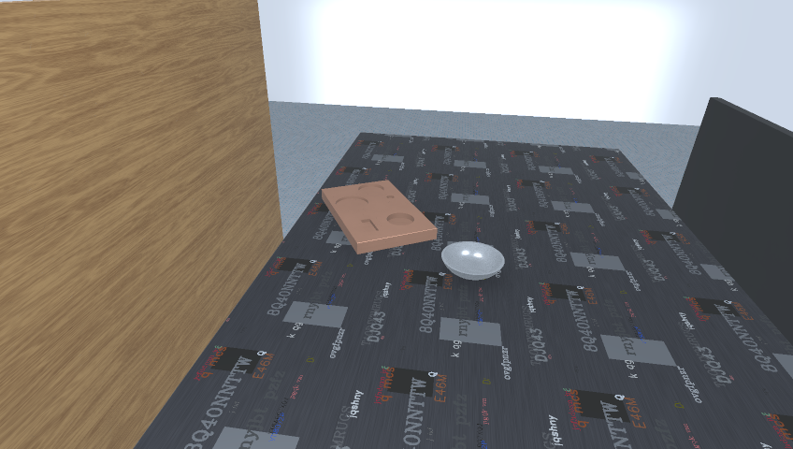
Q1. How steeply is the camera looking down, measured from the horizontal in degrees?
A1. 28

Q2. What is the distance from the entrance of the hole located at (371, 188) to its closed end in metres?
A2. 0.005

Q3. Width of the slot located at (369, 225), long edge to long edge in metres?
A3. 0.015

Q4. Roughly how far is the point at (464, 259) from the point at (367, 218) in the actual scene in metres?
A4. 0.165

